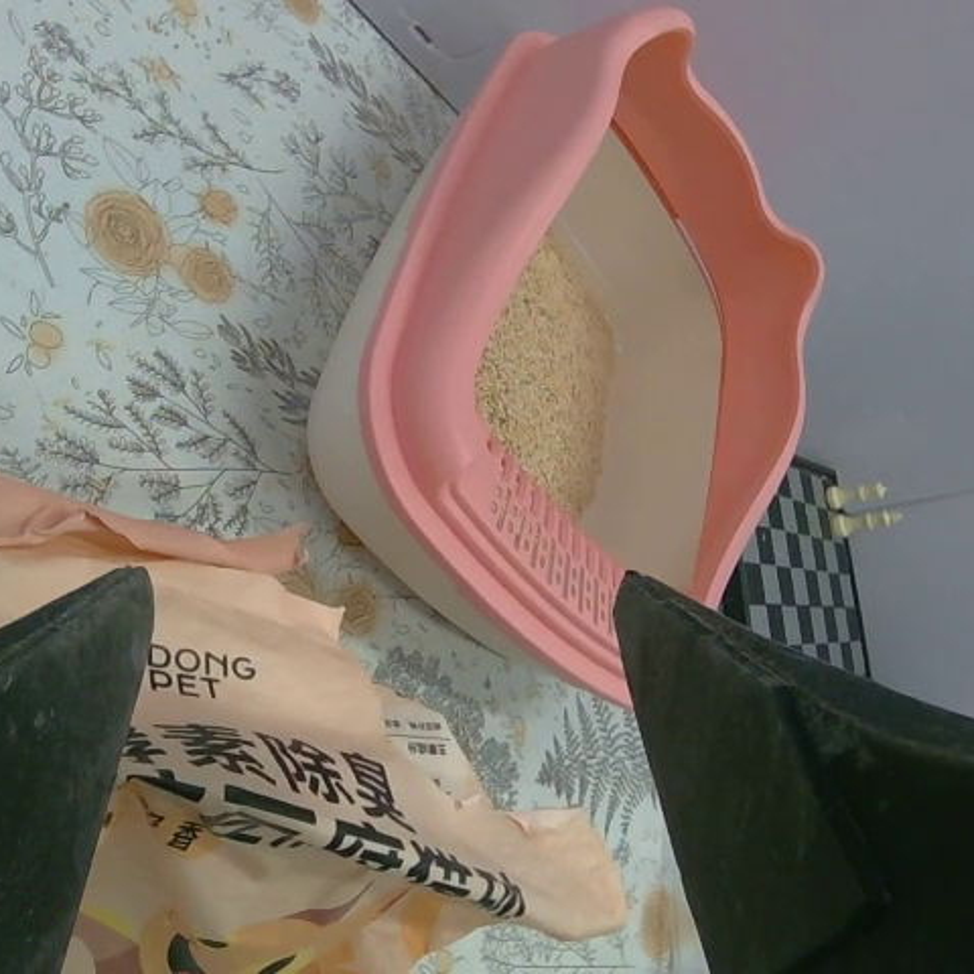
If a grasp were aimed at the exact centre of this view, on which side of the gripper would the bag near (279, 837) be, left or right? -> Left
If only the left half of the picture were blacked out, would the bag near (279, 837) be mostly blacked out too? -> Yes
